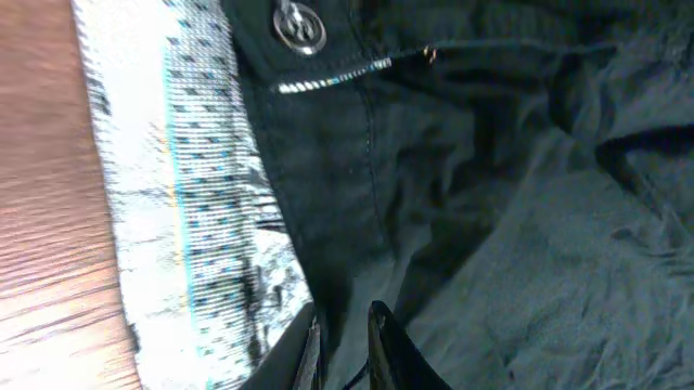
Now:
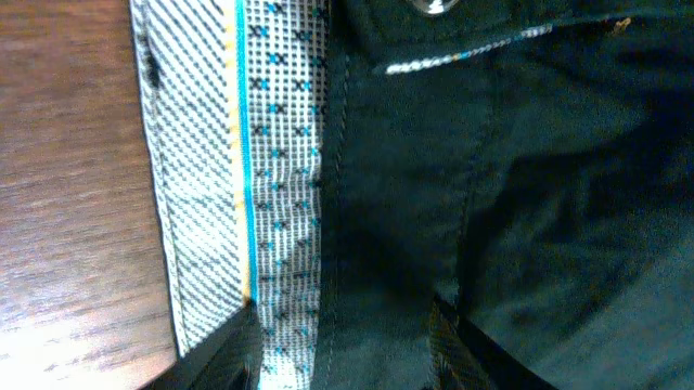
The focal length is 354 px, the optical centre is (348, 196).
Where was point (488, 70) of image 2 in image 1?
[358, 90]
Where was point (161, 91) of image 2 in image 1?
[108, 117]
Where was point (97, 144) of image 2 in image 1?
[63, 157]
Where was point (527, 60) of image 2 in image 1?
[385, 84]
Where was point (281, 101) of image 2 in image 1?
[197, 121]
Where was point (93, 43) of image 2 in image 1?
[59, 87]
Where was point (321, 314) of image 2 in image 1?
[243, 279]
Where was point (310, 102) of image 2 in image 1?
[219, 121]
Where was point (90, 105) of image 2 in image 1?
[57, 129]
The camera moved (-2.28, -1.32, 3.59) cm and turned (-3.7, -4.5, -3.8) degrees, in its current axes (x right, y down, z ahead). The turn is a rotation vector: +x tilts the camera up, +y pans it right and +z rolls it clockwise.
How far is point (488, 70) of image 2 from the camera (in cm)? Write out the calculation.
Same point in image 1: (358, 90)
Lens distortion: small
With the camera's turn undone = (358, 90) rotated by (3.7, 4.5, 3.8) degrees = (394, 66)
Disparity in x = 394 − 488 = -94 px
Pixels from centre = 394 − 348 = 46 px
Depth = (focal length × move right − pixels from centre × move ahead) ÷ disparity = (354 × (-2.28) − 46 × 3.59) ÷ (-94) = (-807.12 − 165.14) ÷ (-94) = -972.26 ÷ (-94) = 10.3 cm
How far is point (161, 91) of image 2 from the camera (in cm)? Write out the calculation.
Same point in image 1: (108, 117)
Lens distortion: small
With the camera's turn undone = (108, 117) rotated by (3.7, 4.5, 3.8) degrees = (149, 83)
Disparity in x = 149 − 161 = -12 px
Pixels from centre = 149 − 348 = -199 px
Depth = (focal length × move right − pixels from centre × move ahead) ÷ disparity = (354 × (-2.28) − (-199) × 3.59) ÷ (-12) = (-807.12 − (-714.41)) ÷ (-12) = -92.71 ÷ (-12) = 7.7 cm
